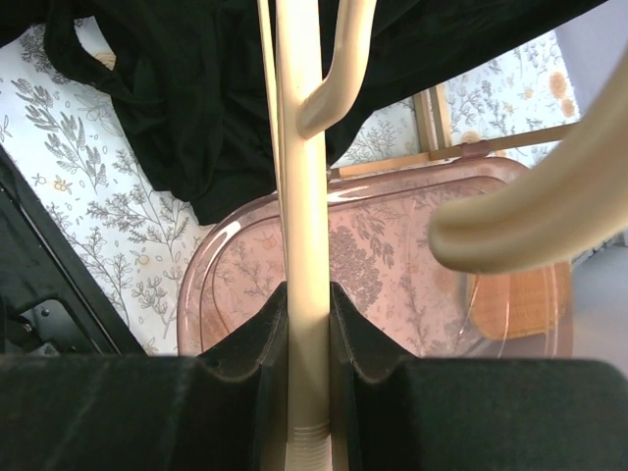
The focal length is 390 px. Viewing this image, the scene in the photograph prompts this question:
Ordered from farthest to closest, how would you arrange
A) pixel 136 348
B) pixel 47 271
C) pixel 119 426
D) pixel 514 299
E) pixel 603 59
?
pixel 603 59, pixel 514 299, pixel 136 348, pixel 47 271, pixel 119 426

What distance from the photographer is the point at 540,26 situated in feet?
1.075

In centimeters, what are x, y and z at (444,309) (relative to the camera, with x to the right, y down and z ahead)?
(17.3, 9.3, 51.2)

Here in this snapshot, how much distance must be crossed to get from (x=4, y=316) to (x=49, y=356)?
384 millimetres

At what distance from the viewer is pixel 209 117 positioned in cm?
31.5

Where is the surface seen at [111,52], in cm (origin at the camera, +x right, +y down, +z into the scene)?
(-18.6, -17.2, 34.9)

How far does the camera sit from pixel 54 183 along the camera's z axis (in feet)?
1.109

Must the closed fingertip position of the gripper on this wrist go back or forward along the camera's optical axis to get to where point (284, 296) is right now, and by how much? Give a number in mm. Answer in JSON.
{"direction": "back", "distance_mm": 29}

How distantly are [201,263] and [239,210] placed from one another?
0.051 m

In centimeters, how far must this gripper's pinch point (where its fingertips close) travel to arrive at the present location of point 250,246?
26.8

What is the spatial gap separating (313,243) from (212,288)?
12.32 inches

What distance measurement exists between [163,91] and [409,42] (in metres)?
0.217

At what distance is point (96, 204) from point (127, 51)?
13.8 cm

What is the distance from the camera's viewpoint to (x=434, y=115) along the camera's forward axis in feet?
1.474

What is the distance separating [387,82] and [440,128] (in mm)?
92

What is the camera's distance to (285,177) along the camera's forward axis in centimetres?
10.5

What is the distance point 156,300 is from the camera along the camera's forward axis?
0.376m

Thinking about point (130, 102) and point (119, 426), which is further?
point (130, 102)

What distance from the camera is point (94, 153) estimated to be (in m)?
0.349

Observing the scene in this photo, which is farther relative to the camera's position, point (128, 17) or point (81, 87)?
point (81, 87)

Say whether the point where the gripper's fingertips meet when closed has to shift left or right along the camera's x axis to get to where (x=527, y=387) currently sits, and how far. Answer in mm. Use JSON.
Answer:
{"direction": "right", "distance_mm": 19}

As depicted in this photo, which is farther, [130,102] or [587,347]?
[587,347]

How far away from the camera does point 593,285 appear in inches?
24.01

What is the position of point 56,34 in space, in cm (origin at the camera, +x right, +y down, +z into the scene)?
(-20.5, -16.3, 30.3)

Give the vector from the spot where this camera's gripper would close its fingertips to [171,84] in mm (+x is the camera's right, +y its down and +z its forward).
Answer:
(-112, -142, 155)

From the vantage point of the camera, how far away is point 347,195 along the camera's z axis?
0.333 meters

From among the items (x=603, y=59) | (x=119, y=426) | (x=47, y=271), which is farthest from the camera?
(x=603, y=59)
